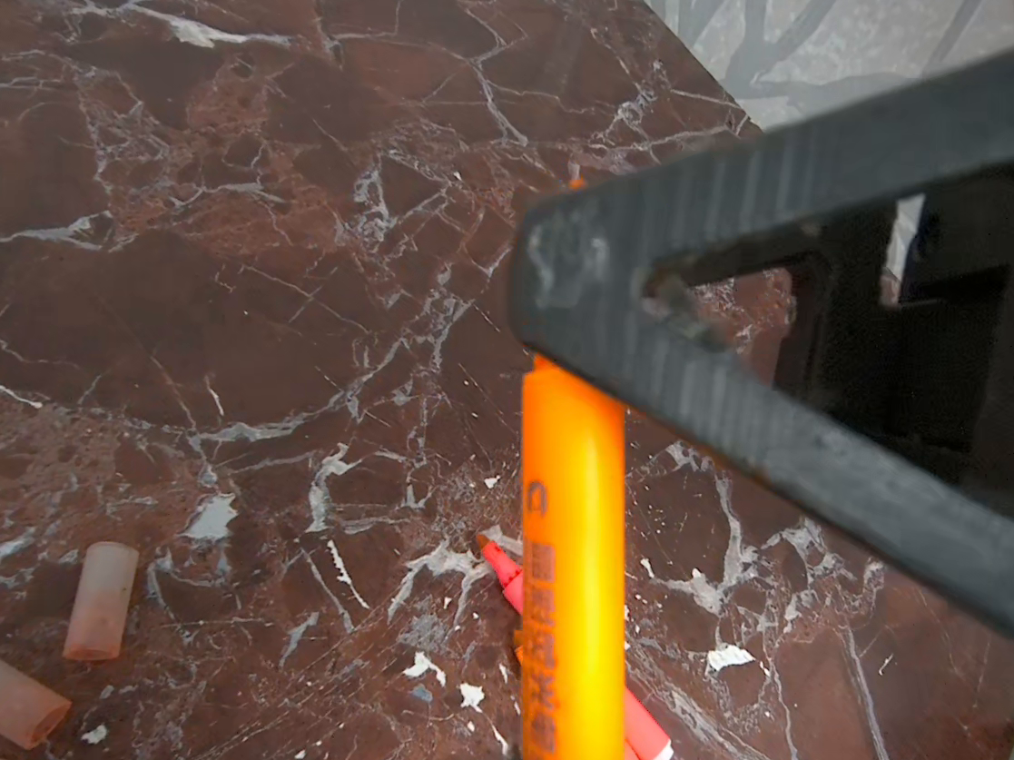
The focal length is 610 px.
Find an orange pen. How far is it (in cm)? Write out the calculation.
Pixel: (572, 423)
Endpoints: (522, 682), (624, 682)
Size in pixels = 624 - 522 = 102 px
Actual size ~ 1.4 cm
Distance from the camera = focal length * actual size / size in pixels = 610 * 1.4 / 102 = 8.4 cm
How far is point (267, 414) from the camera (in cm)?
27.7
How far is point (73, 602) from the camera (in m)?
0.218
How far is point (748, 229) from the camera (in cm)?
6.7
